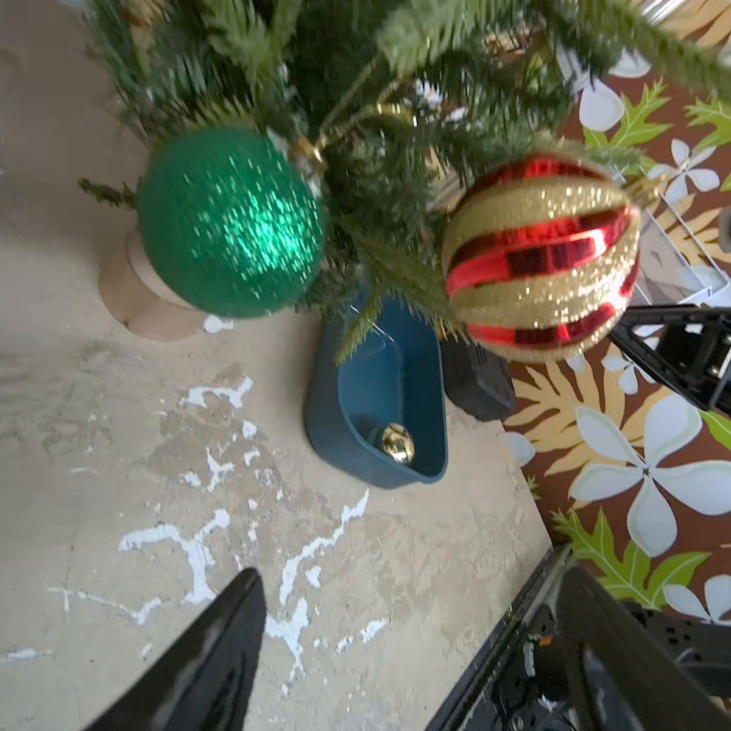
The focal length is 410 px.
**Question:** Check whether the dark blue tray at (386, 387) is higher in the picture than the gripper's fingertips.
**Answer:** Yes.

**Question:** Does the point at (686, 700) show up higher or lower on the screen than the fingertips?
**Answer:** Lower.

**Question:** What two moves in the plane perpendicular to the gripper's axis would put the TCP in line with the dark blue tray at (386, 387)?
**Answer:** 0.036 metres left, 0.183 metres down.

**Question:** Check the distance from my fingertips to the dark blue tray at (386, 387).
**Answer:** About 0.444 metres.

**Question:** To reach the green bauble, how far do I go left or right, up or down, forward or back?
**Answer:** 0.053 metres left, 0.072 metres up, 0.059 metres forward.

